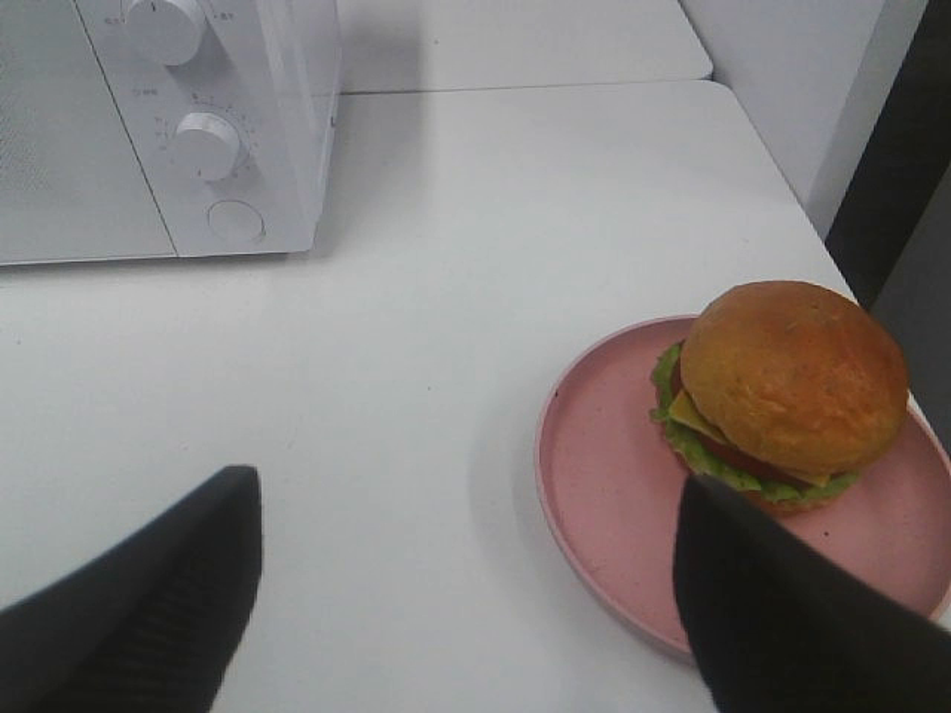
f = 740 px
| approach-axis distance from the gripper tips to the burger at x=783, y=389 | 200 mm |
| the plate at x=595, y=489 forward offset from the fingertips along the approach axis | 238 mm |
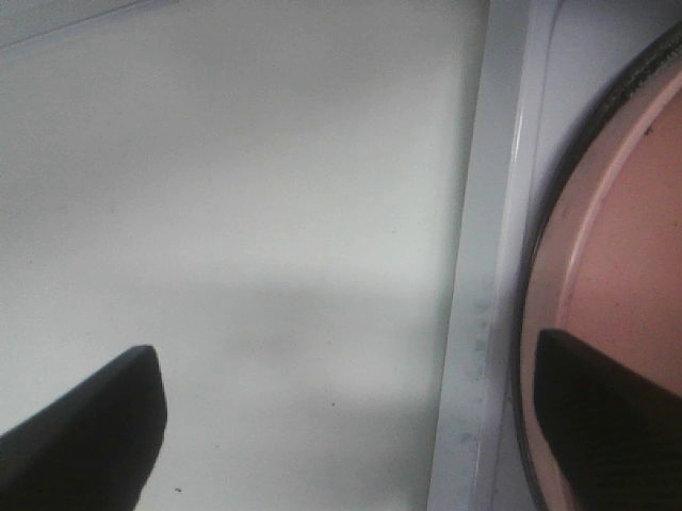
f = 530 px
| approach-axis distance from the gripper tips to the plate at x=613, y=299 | 45 mm |
